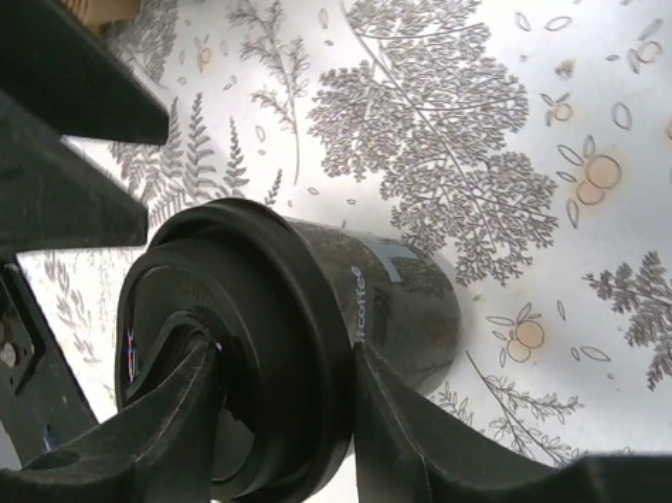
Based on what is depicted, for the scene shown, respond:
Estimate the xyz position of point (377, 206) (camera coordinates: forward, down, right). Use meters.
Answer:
(0.239, -0.019, 0.017)

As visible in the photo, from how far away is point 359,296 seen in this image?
0.521 ft

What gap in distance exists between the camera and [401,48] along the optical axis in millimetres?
230

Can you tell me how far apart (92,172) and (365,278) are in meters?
0.080

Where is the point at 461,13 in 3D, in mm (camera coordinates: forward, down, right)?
(216, -89, 46)

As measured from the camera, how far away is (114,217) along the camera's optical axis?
140 mm

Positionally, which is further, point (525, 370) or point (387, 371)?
point (525, 370)

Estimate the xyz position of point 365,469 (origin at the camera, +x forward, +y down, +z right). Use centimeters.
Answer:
(11.1, 4.4, 0.6)

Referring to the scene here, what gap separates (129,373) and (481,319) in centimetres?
12.9

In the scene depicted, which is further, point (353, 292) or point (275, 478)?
point (353, 292)

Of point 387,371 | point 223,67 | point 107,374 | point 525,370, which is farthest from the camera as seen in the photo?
point 107,374

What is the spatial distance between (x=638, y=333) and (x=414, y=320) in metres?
0.072

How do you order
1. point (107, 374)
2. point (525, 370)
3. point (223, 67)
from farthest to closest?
1. point (107, 374)
2. point (223, 67)
3. point (525, 370)

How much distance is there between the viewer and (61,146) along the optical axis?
0.425 ft

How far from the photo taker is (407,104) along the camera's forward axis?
9.05 inches

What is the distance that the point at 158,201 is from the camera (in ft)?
1.058

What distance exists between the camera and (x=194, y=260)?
5.61 inches

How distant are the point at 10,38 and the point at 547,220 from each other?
0.595 ft

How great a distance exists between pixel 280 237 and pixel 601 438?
0.134 m

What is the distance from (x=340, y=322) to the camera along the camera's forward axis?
13.6cm

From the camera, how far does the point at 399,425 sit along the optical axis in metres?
0.089

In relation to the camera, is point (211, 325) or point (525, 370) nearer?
point (211, 325)

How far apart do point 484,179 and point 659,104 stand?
5.8cm
